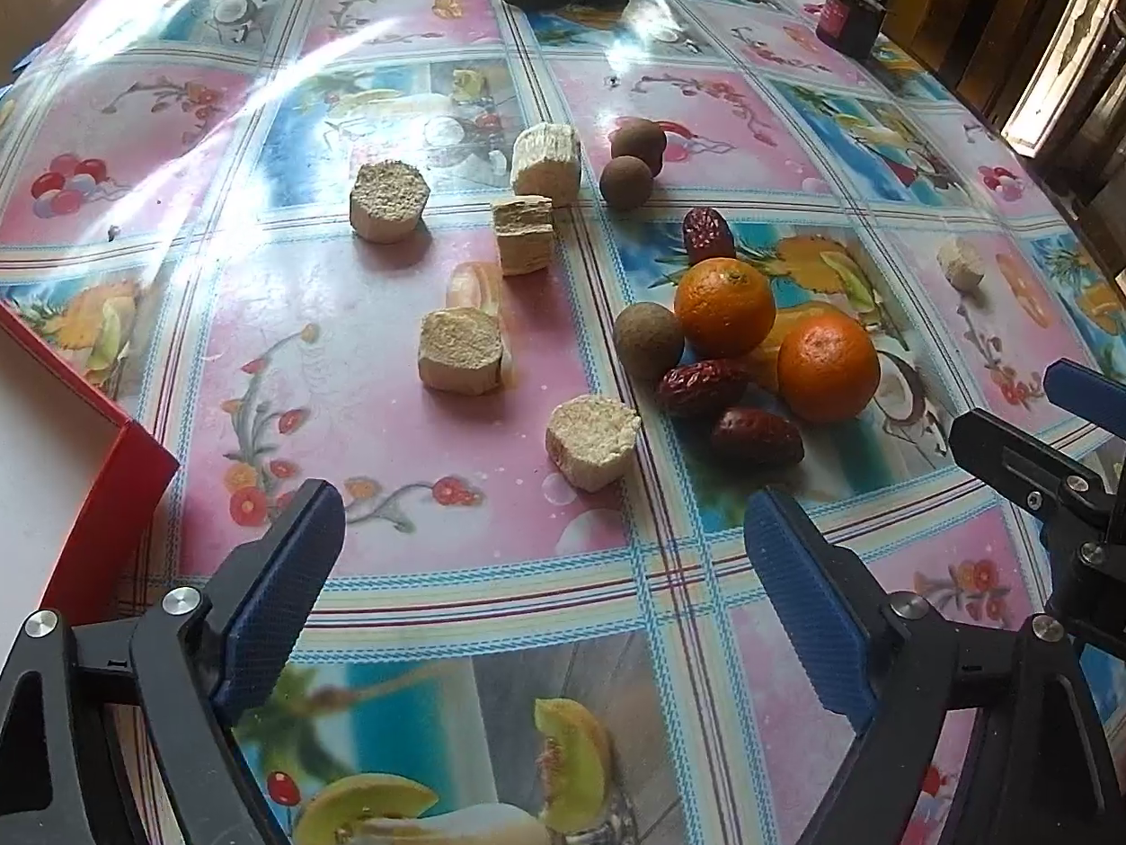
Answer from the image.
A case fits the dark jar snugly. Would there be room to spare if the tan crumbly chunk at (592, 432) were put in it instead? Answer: yes
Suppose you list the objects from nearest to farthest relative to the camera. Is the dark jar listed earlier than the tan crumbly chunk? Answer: no
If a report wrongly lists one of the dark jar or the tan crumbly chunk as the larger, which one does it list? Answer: the tan crumbly chunk
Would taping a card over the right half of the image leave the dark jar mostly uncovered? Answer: no
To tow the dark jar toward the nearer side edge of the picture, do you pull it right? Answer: yes
